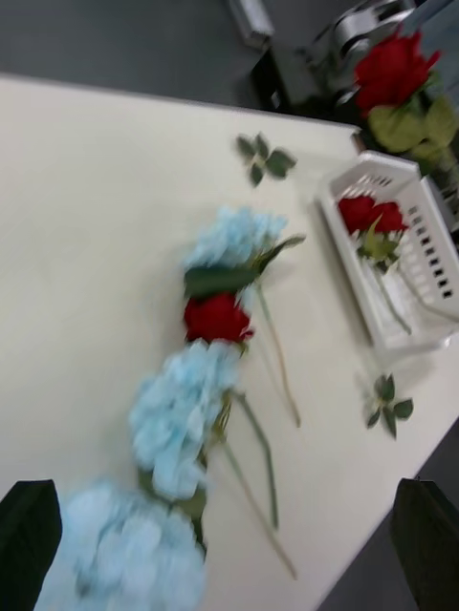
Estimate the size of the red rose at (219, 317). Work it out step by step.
Real span ≈ 7.8 cm
Endpoints: (184, 317), (248, 317)
Span in pixels = 248 - 184 = 64 px
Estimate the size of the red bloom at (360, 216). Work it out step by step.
Real span ≈ 6.0 cm
Endpoints: (354, 198), (365, 229)
Span in pixels = √((365 - 354)² + (229 - 198)²) = 33 px
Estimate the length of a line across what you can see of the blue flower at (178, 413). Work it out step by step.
Real span ≈ 15.2 cm
Endpoints: (155, 488), (201, 341)
Span in pixels = √((201 - 155)² + (488 - 341)²) = 154 px
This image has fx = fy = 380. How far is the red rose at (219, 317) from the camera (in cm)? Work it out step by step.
Distance from the camera = focal length × real span / span in pixels = 380 × 7.8 / 64 = 46.3 cm
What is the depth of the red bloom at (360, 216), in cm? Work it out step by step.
Distance from the camera = focal length × real span / span in pixels = 380 × 6.0 / 33 = 69.1 cm
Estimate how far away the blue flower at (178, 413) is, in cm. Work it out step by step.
Distance from the camera = focal length × real span / span in pixels = 380 × 15.2 / 154 = 37.5 cm
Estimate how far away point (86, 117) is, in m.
0.482
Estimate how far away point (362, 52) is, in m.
1.715
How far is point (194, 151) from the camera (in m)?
0.581
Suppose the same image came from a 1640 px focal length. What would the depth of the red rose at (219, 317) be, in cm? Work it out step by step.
Distance from the camera = focal length × real span / span in pixels = 1640 × 7.8 / 64 = 199.9 cm
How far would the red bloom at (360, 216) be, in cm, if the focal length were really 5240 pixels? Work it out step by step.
Distance from the camera = focal length × real span / span in pixels = 5240 × 6.0 / 33 = 952.7 cm
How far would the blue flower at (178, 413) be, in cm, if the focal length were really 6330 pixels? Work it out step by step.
Distance from the camera = focal length × real span / span in pixels = 6330 × 15.2 / 154 = 624.8 cm
